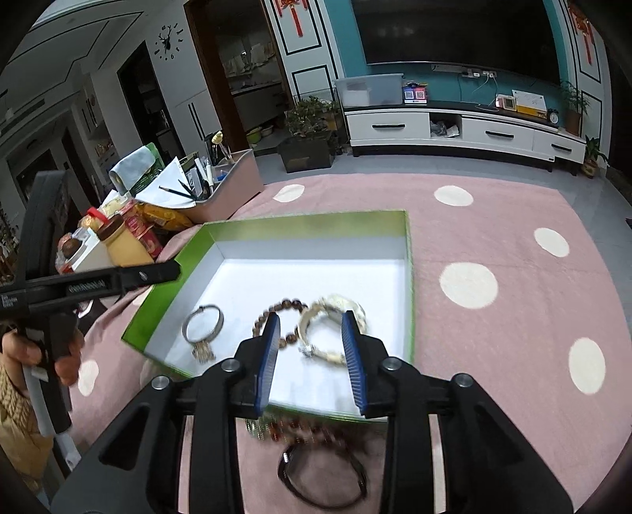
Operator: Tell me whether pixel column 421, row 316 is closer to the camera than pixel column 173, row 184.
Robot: Yes
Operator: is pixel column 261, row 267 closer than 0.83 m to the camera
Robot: Yes
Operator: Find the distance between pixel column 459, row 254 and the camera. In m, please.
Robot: Around 0.270 m
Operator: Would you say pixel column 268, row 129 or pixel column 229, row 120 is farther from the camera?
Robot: Pixel column 268, row 129
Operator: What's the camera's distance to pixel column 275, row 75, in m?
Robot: Around 3.103 m
